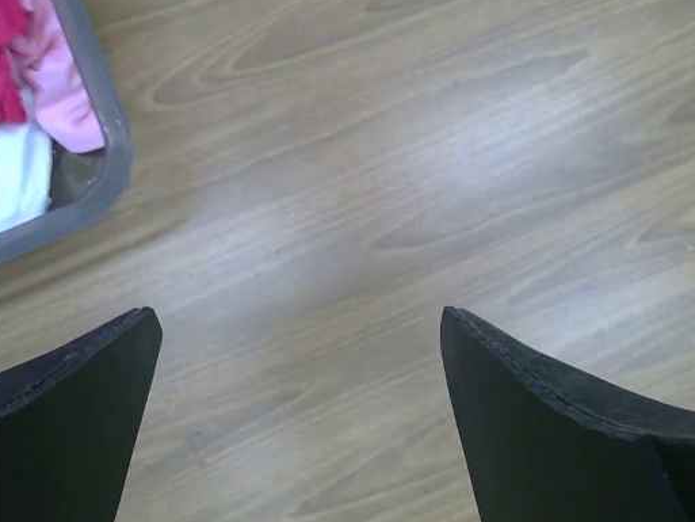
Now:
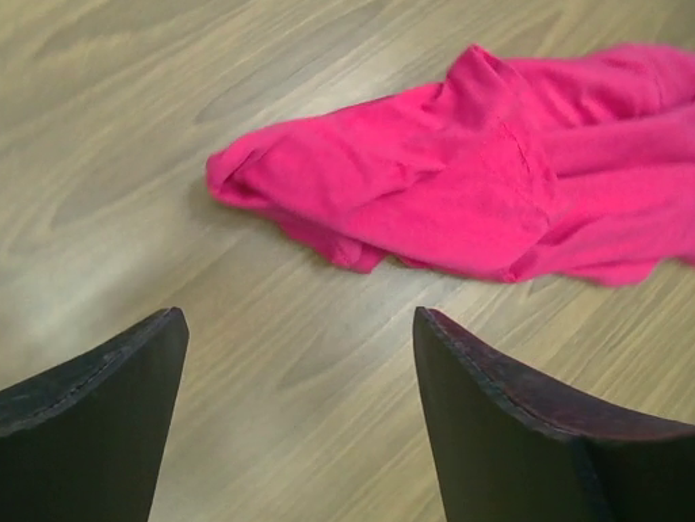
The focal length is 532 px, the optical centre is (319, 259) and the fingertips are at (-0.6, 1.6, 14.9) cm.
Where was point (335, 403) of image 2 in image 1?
[414, 278]
